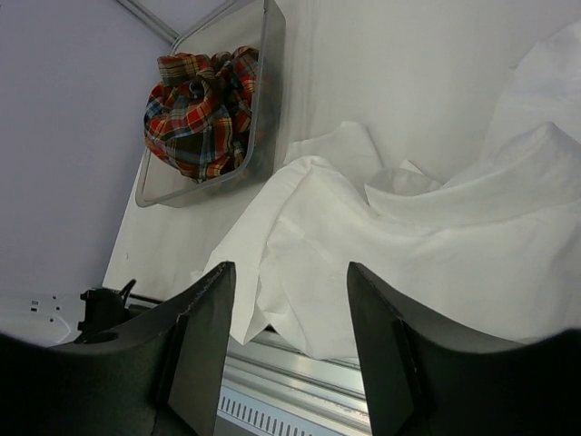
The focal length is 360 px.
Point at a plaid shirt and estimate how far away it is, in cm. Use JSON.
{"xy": [196, 120], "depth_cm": 56.2}
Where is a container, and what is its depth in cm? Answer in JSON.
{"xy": [209, 35], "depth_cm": 80.9}
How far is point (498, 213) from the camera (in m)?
0.24
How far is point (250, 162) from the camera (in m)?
0.53
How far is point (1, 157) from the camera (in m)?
0.72
